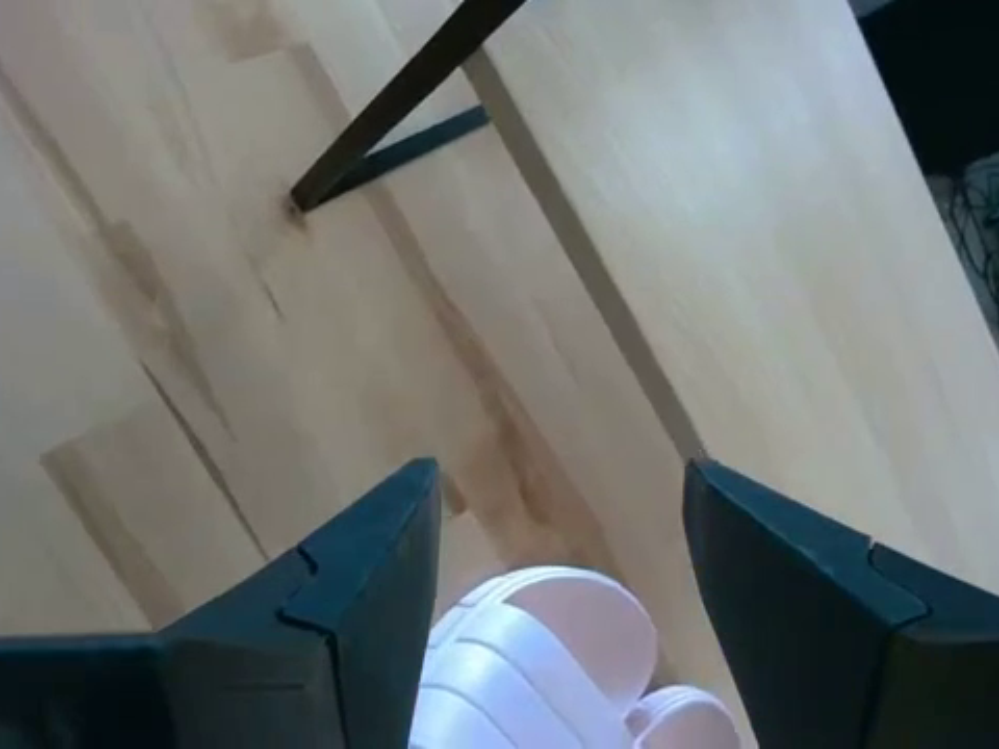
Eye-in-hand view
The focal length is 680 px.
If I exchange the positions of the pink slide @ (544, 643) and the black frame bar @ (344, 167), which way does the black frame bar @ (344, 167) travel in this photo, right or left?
right
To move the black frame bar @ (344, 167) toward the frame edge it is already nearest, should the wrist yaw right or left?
right
